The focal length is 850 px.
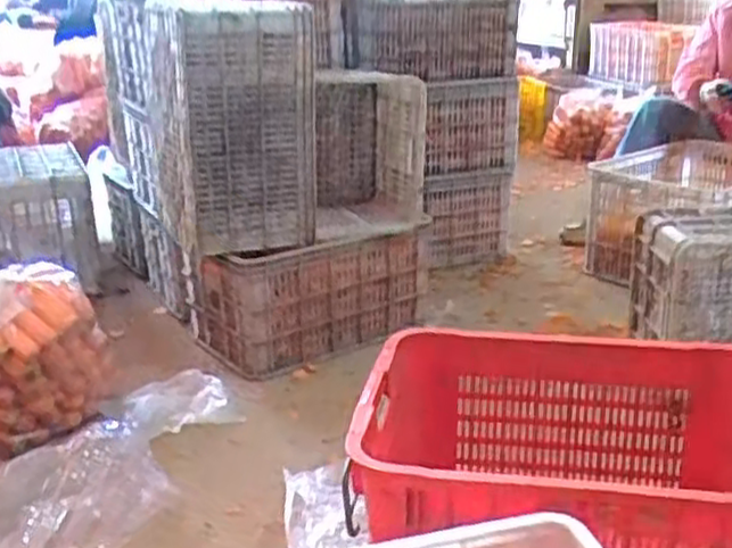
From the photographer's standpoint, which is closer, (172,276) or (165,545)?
(165,545)

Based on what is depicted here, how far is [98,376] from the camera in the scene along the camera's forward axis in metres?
1.761

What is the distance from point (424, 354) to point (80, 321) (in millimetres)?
699

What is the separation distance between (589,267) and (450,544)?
6.315 feet

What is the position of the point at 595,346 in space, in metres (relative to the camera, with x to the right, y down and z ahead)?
(0.382, 0.120, 1.399)

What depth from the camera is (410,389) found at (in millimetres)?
1422

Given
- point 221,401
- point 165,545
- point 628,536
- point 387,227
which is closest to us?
point 628,536

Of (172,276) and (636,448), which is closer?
(636,448)

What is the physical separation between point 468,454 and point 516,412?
0.377 ft

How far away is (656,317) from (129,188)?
1728 mm

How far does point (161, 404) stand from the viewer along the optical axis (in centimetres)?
174.6

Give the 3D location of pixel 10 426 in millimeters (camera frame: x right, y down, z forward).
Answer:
(-676, 292, 1662)

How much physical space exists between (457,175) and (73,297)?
146.5 centimetres

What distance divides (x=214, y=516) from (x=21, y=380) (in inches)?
18.95

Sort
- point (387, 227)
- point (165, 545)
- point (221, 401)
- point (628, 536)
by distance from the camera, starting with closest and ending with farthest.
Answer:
point (628, 536)
point (165, 545)
point (221, 401)
point (387, 227)

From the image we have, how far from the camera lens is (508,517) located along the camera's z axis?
3.169 feet

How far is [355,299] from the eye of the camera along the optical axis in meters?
2.090

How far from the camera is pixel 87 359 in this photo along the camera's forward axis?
1691 mm

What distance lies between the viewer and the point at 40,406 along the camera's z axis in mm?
1651

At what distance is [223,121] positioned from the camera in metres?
1.916

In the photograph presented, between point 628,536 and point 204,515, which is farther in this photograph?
point 204,515

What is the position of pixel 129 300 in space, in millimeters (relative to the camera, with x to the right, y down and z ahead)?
(-702, 79, 2568)

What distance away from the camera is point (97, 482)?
1.374 meters
